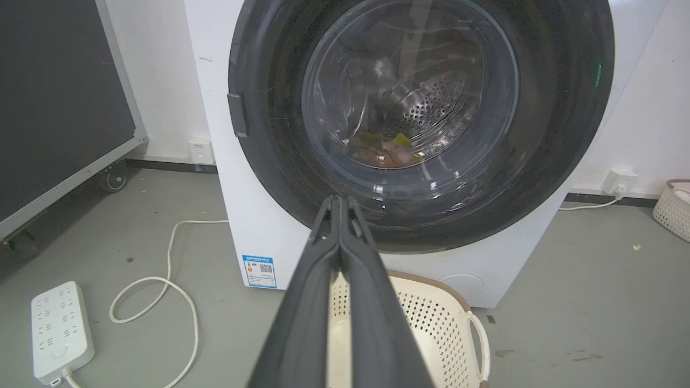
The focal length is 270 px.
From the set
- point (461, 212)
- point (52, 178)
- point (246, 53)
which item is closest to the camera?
point (246, 53)

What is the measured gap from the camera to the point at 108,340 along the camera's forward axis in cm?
55.4

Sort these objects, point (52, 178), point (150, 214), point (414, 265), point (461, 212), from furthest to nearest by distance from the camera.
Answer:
point (150, 214)
point (52, 178)
point (414, 265)
point (461, 212)

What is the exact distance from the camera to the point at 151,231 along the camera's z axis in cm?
84.5

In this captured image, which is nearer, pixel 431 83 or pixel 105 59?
pixel 431 83

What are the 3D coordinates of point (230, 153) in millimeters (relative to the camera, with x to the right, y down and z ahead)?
(-189, -59, 446)

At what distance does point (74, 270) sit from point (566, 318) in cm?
132.3

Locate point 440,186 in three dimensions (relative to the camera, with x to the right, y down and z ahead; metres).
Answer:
(0.171, -0.003, 0.459)

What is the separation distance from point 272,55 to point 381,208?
0.950 ft

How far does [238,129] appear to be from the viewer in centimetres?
38.6

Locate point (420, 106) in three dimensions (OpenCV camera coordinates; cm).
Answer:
(12.5, -13.1, 42.1)

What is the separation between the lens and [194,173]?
3.793 ft

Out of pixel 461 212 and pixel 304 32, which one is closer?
pixel 304 32

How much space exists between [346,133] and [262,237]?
0.280 meters

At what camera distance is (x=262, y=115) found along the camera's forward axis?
0.382 meters

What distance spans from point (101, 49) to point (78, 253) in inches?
25.93

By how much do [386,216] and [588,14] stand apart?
36.1 cm

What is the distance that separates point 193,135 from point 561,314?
134.4 centimetres

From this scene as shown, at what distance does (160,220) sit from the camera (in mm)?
890

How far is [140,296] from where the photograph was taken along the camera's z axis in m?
0.650

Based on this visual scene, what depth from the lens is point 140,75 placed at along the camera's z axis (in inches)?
36.83

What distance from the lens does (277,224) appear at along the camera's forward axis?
52.8cm

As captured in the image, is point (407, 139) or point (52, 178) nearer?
point (407, 139)
